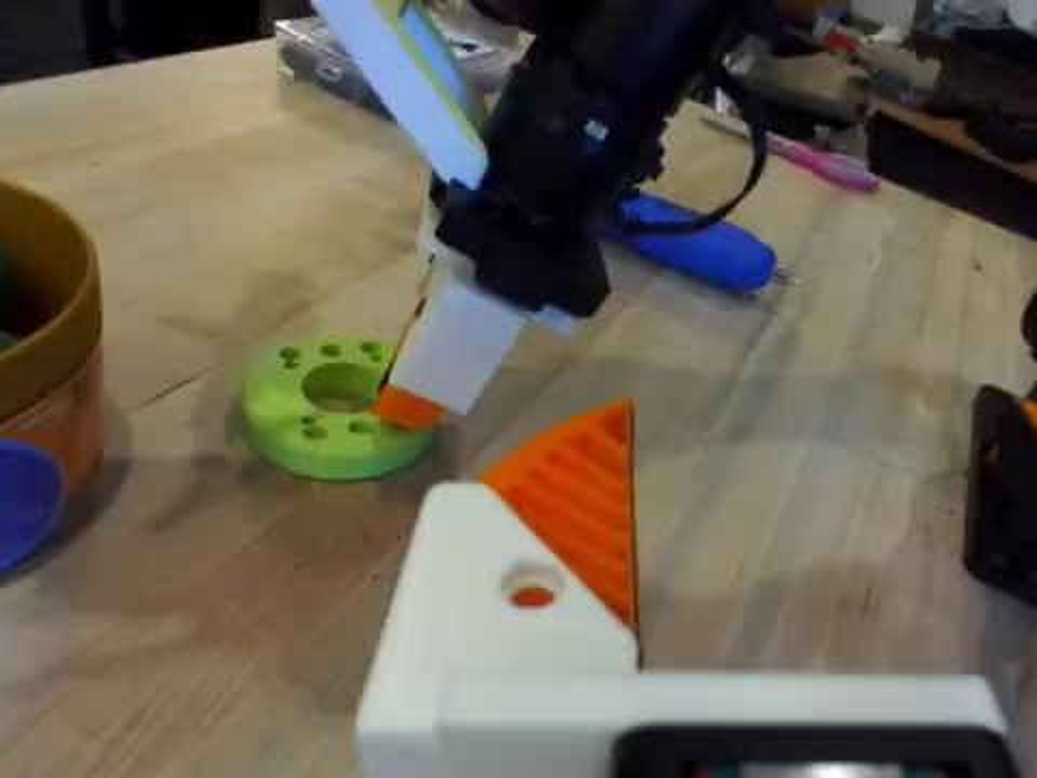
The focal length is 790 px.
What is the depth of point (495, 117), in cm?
28.0
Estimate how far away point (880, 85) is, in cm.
184.2
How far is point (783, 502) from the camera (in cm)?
42.7
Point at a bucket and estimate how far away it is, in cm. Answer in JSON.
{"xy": [27, 392], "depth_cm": 24.2}
